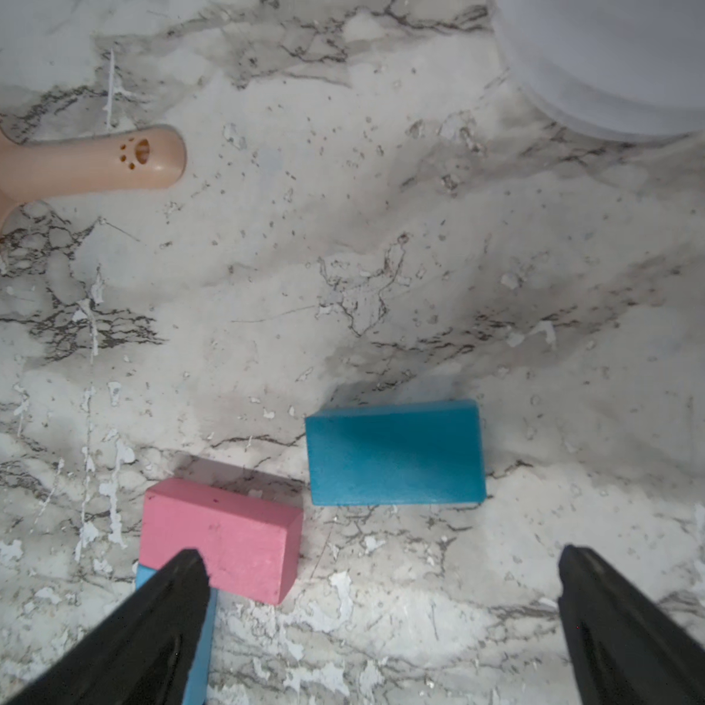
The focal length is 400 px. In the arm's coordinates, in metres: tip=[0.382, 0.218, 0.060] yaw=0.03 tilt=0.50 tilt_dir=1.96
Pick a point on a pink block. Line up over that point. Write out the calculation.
Pink block: pixel (221, 537)
Spot straight below the gripper: (397, 515)
Gap right in the image: about -0.065 m
Gap up in the image: about -0.014 m
Image right, in the arm's axes = (cos(yaw), sin(yaw)) = (cos(0.03), sin(0.03)) = (1.000, 0.030)
Image up, in the arm's axes = (-sin(yaw), cos(yaw)) = (-0.030, 1.000)
Move = gap right * image right + gap up * image up = -0.065 * (1.000, 0.030) + (-0.014) * (-0.030, 1.000) = (-0.065, -0.016) m
Goal = tip + move = (0.382, 0.218) + (-0.065, -0.016) = (0.317, 0.202) m
Length of the move = sqrt((-0.065)^2 + (-0.016)^2) = 0.067 m
Lined up before the move (within 0.02 m)? 0.067 >= 0.02, so no
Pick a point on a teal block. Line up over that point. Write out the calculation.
Teal block: pixel (393, 452)
Spot straight below the gripper: (397, 515)
Gap right in the image: about 0.000 m
Gap up in the image: about 0.019 m
Image right, in the arm's axes = (cos(yaw), sin(yaw)) = (cos(0.03), sin(0.03)) = (1.000, 0.030)
Image up, in the arm's axes = (-sin(yaw), cos(yaw)) = (-0.030, 1.000)
Move = gap right * image right + gap up * image up = 0.000 * (1.000, 0.030) + 0.019 * (-0.030, 1.000) = (-0.001, 0.019) m
Goal = tip + move = (0.382, 0.218) + (-0.001, 0.019) = (0.381, 0.237) m
Length of the move = sqrt((-0.001)^2 + 0.019^2) = 0.019 m
Lined up before the move (within 0.02 m)? 0.019 < 0.02, so yes
